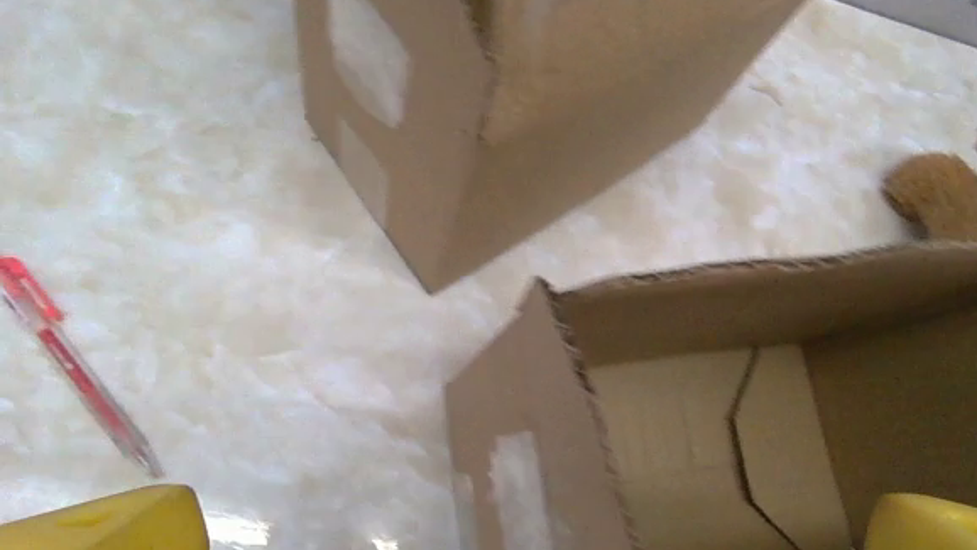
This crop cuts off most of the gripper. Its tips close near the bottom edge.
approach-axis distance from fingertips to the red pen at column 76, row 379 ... 0.192 m
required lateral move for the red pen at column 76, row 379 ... left
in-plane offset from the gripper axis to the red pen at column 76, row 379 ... left by 0.220 m, then down by 0.109 m
